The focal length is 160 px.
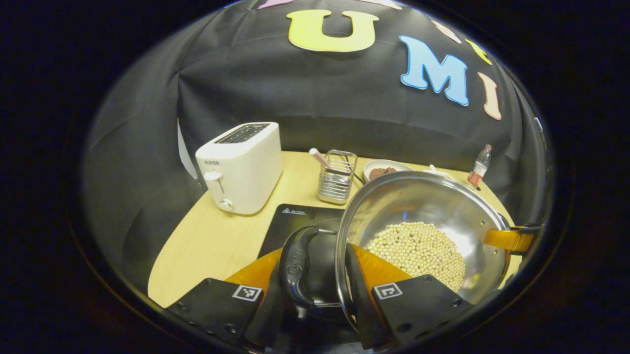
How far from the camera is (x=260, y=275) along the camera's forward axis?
0.088 meters

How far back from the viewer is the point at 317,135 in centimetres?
57.9

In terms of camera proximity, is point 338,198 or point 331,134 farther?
point 331,134

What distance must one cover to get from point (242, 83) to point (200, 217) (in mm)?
531

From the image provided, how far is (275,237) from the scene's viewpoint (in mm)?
247

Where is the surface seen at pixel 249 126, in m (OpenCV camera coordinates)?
(-0.189, -0.174, 0.400)

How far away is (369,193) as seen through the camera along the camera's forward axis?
0.189 metres

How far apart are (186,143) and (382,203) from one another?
2.868ft

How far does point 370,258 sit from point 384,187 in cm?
12.4

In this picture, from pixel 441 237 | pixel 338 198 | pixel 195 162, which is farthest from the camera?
pixel 195 162

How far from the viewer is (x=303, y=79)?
0.438 metres

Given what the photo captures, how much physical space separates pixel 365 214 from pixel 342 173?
158 millimetres

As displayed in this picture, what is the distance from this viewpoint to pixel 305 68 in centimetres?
40.8

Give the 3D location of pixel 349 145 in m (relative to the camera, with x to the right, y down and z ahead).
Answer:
(0.135, -0.151, 0.595)

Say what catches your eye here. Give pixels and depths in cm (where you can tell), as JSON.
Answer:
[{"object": "steel pot", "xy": [423, 206], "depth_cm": 23.4}, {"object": "white toaster", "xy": [241, 164], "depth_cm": 26.6}, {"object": "black induction cooktop", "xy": [295, 221], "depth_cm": 28.2}, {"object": "wire basket", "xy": [337, 179]}]

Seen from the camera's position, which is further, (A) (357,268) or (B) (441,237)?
(B) (441,237)

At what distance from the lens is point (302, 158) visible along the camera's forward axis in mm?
595

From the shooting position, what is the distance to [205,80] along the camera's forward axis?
0.400 m
